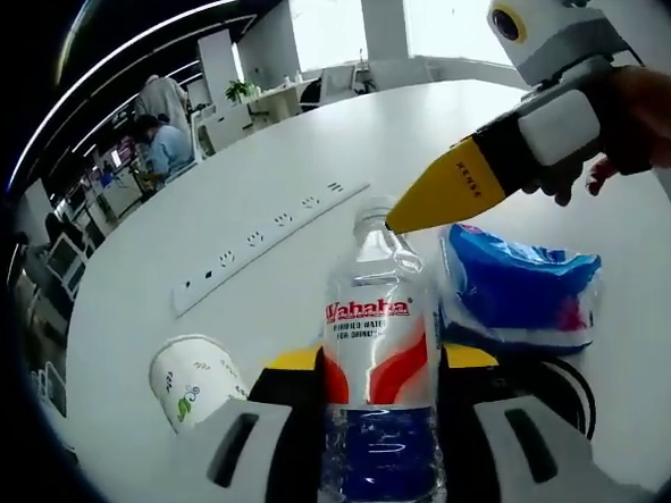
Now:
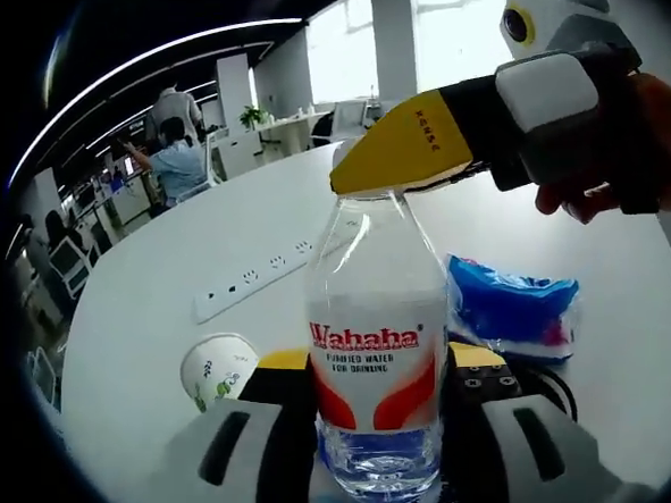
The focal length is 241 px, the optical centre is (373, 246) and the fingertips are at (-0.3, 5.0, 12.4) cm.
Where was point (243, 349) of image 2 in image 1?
[208, 353]
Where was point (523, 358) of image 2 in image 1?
[537, 349]
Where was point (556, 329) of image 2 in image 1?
[574, 312]
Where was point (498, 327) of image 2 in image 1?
[509, 312]
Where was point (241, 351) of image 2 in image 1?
[204, 357]
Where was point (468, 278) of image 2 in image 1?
[473, 252]
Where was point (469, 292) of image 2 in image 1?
[475, 269]
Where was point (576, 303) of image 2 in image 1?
[596, 282]
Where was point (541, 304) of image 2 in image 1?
[557, 283]
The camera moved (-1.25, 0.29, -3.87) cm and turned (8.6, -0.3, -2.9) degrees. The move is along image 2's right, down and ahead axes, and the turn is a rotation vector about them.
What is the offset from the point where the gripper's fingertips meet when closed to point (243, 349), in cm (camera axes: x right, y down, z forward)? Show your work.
In image 1: (208, 353)
Lens distortion: too large to triangulate
Depth by eye ≈ 13.7 cm
Right of the camera ≈ -8.9 cm
Down from the camera ≈ 7.1 cm
From the fingertips = (right, down, depth) − fingertips = (-8.9, 7.1, 13.7) − (-0.3, 5.0, 12.4) = (-8.6, 2.1, 1.3) cm
Would the fingertips close on that exact spot? no
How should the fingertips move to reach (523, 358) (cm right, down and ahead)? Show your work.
In image 1: (537, 349)
Lens distortion: large, but it has little effect on this depth
Without the rotation = (537, 349) rotated by (-8.6, 0.3, 2.9) degrees = (546, 405)
Parallax in y = 405 − 358 = 47 px
Pixels from centre = 405 − 246 = 159 px
Depth = (focal length × move down − pixels from centre × move ahead) / parallax = (241 × 0.29 − 159 × (-3.87)) / 47 = (69.89 − (-615.33)) / 47 = 685.22 / 47 = 14.6 cm
Right of the camera ≈ 11.8 cm
Down from the camera ≈ 8.7 cm
From the fingertips = (right, down, depth) − fingertips = (11.8, 8.7, 14.6) − (-0.3, 5.0, 12.4) = (12.1, 3.7, 2.2) cm
Would the fingertips close on that exact spot? no
